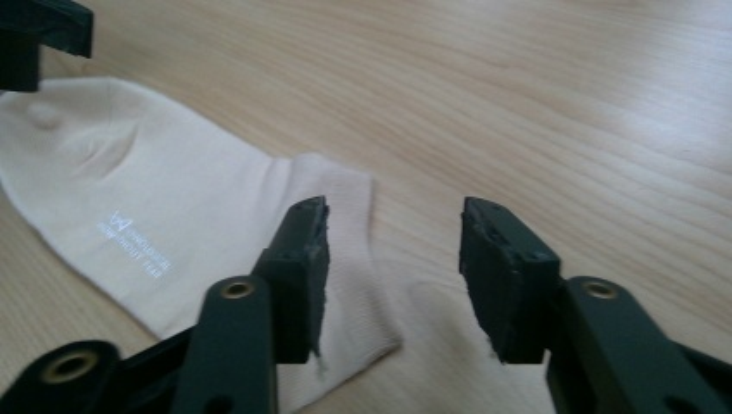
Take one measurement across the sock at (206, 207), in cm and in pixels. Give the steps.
Actual span ≈ 8.5 cm
Endpoints: (140, 319), (245, 143)
Span in the image = √((245 − 140)² + (319 − 143)²) = 205 px
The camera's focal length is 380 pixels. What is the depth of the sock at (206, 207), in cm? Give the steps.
Distance from the camera = focal length × actual span ÷ span in the image = 380 × 8.5 ÷ 205 = 15.8 cm
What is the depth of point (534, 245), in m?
0.07
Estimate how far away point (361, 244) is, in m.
0.14
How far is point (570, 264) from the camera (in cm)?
13.2
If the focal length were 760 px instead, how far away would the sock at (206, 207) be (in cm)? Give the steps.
Distance from the camera = focal length × actual span ÷ span in the image = 760 × 8.5 ÷ 205 = 31.5 cm
